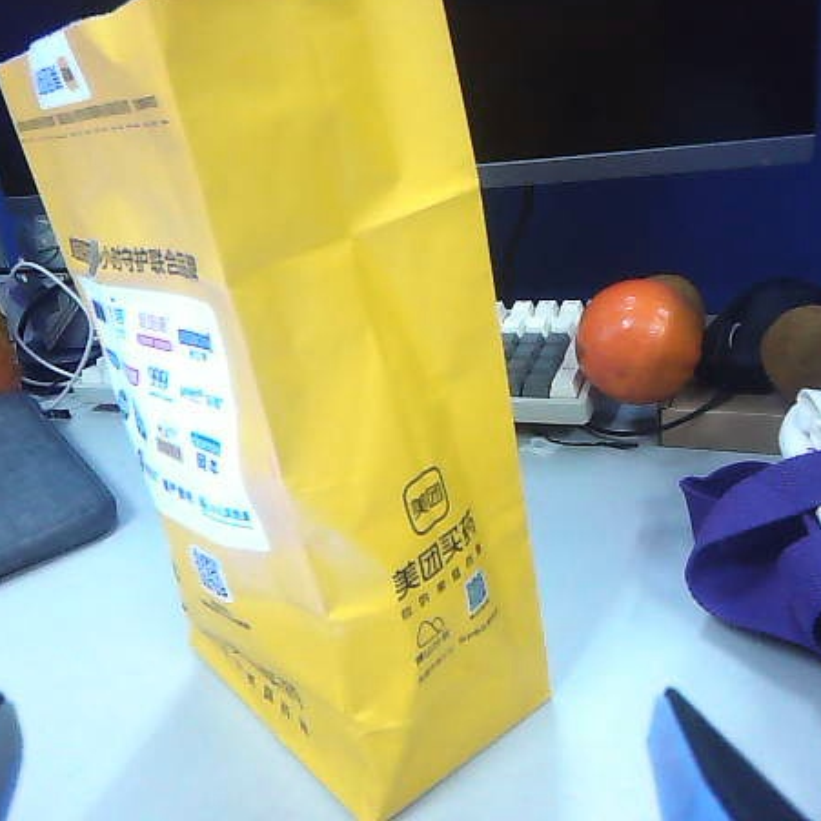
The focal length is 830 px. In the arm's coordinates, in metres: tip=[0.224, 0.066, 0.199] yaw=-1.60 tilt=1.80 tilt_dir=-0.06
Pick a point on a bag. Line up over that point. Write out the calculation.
Bag: at (314, 368)
Going straight down, the gripper lands: below the image
Offset right in the image ≈ -0.024 m
Offset up in the image ≈ 0.149 m
Image right, in the arm's axes = (cos(yaw), sin(yaw)) = (cos(-1.60), sin(-1.60)) = (-0.029, -1.000)
Image up, in the arm's axes = (-sin(yaw), cos(yaw)) = (1.000, -0.029)
Move = offset right × image right + offset up × image up = -0.024 × (-0.029, -1.000) + 0.149 × (1.000, -0.029) = (0.150, 0.020) m
New position = tip + move = (0.224, 0.066) + (0.150, 0.020) = (0.374, 0.086) m
Length of the move = √(0.150² + 0.020²) = 0.151 m
Lined up already (within 0.02 m)? 0.151 ≥ 0.02, so no
